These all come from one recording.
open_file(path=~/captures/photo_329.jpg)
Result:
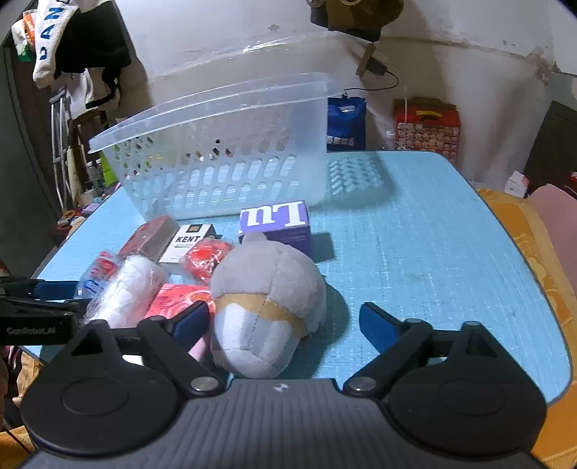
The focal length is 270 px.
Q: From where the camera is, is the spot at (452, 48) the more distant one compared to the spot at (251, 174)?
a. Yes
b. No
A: a. Yes
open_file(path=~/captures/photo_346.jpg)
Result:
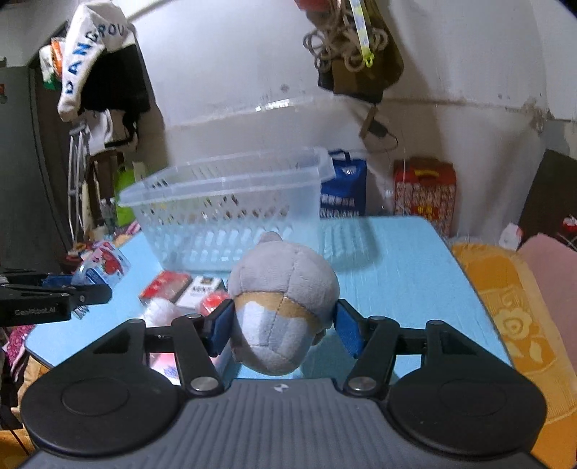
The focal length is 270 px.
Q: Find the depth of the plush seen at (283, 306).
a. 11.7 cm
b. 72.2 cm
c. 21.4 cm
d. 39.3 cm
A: a. 11.7 cm
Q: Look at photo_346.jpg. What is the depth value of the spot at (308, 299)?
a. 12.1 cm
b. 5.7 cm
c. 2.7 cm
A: a. 12.1 cm
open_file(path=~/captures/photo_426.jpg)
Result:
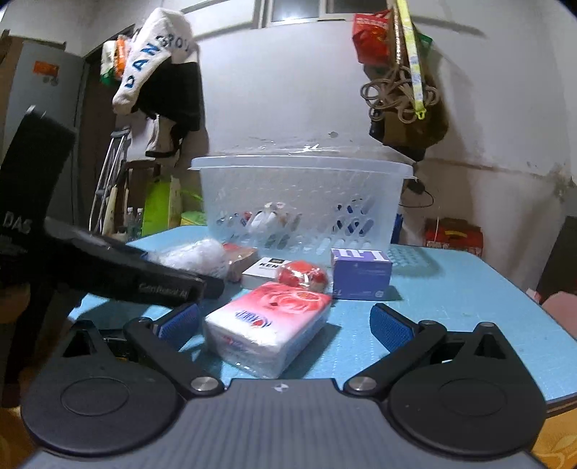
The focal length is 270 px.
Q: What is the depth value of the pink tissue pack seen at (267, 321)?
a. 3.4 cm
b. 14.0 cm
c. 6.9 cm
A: b. 14.0 cm
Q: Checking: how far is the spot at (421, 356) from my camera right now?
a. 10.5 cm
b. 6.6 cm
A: b. 6.6 cm
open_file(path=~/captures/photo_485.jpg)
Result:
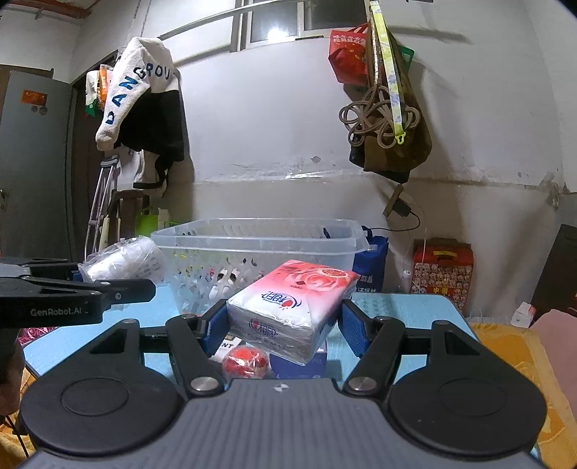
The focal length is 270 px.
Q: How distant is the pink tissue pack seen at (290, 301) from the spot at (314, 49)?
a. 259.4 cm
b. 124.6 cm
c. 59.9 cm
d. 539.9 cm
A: b. 124.6 cm
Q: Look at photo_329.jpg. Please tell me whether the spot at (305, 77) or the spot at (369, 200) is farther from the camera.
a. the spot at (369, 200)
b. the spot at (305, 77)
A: b. the spot at (305, 77)
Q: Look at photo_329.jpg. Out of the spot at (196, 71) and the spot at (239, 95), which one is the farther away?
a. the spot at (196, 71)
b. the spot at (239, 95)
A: a. the spot at (196, 71)
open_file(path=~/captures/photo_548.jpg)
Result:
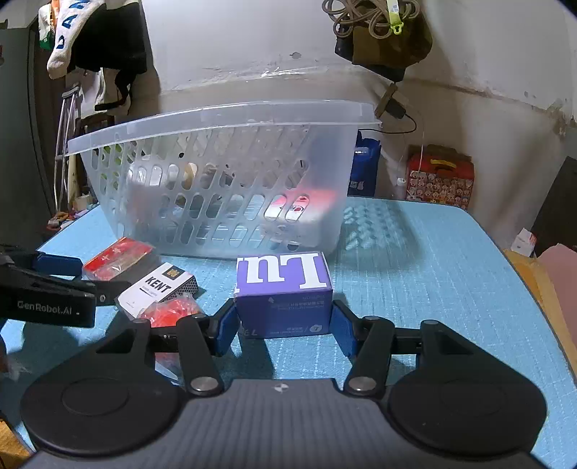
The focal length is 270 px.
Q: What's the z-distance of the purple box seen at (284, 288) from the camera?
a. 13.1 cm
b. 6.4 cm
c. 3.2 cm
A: a. 13.1 cm
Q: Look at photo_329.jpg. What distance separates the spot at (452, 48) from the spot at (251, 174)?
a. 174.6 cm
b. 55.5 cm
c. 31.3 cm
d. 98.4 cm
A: d. 98.4 cm
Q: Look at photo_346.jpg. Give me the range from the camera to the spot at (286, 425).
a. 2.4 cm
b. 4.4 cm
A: b. 4.4 cm
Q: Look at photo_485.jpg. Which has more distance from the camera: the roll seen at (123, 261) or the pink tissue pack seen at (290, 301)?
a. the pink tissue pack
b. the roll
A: b. the roll
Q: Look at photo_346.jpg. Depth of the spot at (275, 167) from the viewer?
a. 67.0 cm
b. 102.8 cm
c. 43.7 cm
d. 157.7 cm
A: c. 43.7 cm
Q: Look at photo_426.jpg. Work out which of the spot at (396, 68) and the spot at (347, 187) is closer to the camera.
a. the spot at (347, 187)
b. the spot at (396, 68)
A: a. the spot at (347, 187)
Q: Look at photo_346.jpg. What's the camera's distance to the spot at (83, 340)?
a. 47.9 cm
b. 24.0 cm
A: b. 24.0 cm
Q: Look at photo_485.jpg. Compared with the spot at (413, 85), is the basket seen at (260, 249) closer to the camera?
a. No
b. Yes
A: b. Yes
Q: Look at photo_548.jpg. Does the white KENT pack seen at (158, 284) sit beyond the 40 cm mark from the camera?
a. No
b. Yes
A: a. No
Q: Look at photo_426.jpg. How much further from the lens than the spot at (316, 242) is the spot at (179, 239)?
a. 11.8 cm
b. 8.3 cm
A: a. 11.8 cm
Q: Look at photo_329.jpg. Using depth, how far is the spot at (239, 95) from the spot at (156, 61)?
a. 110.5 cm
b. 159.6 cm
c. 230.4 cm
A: a. 110.5 cm
